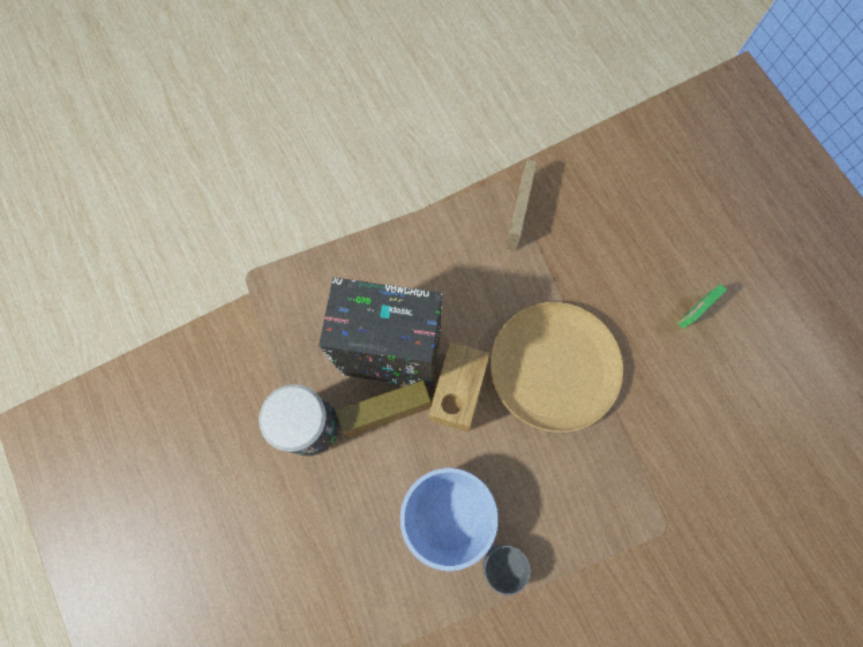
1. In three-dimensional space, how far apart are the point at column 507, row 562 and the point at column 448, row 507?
approximately 0.09 metres
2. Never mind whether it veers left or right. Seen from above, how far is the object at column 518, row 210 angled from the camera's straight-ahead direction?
approximately 15°
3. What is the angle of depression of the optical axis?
approximately 75°
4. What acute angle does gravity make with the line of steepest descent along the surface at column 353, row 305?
approximately 90°
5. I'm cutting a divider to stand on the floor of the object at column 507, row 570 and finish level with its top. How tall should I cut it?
approximately 0.04 metres
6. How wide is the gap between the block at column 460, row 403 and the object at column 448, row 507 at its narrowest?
approximately 0.05 metres
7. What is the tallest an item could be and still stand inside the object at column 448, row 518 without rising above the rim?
approximately 0.07 metres
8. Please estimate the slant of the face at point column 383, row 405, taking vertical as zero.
approximately 90°
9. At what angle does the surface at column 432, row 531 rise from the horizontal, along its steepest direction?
approximately 0°
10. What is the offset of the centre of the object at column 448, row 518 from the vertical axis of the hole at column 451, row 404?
approximately 0.13 metres
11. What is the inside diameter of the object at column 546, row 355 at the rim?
approximately 0.17 metres
